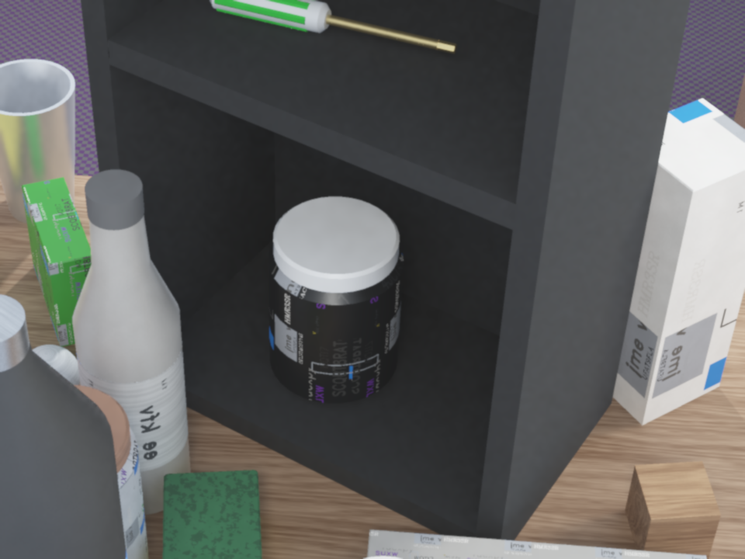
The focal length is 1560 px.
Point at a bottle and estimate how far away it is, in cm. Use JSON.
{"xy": [133, 331], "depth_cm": 85.2}
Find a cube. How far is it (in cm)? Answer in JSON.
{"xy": [672, 508], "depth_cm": 91.1}
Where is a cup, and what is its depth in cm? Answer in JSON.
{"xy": [37, 133], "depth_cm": 108.3}
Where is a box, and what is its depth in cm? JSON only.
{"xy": [57, 251], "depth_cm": 101.3}
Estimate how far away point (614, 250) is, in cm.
88.6
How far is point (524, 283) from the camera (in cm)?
78.3
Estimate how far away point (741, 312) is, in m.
1.10
